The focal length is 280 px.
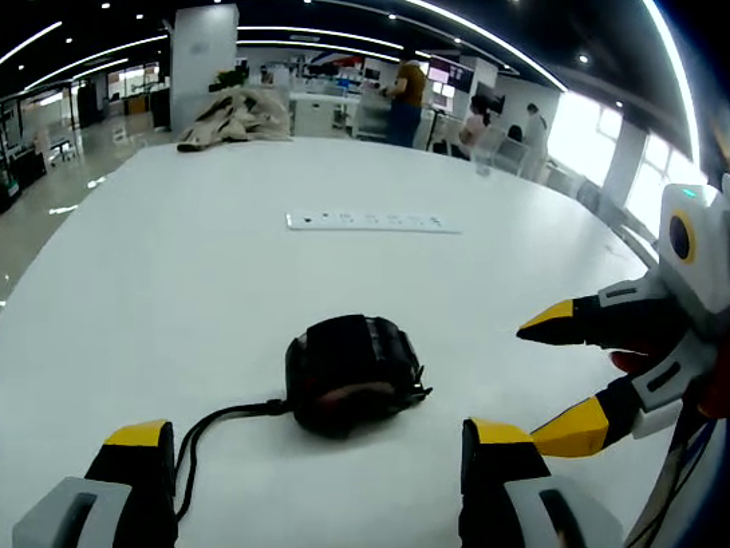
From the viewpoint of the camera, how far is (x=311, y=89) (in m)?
4.49

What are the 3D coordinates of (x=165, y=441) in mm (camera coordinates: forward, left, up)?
(66, 67, -57)

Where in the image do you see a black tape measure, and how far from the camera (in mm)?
(351, 373), 148 mm

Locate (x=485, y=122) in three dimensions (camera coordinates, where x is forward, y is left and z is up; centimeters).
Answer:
(256.4, -134.8, 163.1)

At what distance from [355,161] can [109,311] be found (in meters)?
0.66

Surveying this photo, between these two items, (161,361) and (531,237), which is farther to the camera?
(531,237)

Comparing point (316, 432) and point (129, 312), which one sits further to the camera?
point (129, 312)

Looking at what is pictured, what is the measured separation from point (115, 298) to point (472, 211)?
0.67m

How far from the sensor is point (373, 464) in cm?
17.3

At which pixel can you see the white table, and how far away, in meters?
(256, 269), 0.308 meters

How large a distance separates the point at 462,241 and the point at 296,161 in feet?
1.41

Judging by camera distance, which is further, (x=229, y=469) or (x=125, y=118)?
(x=125, y=118)

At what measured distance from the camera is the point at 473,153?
2.63m

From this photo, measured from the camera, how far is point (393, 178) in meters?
0.66

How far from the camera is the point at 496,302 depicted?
0.36 m

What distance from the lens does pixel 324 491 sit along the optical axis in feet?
0.49

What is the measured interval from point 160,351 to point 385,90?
323.4cm

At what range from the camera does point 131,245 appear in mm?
293

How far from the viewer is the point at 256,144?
0.73 meters
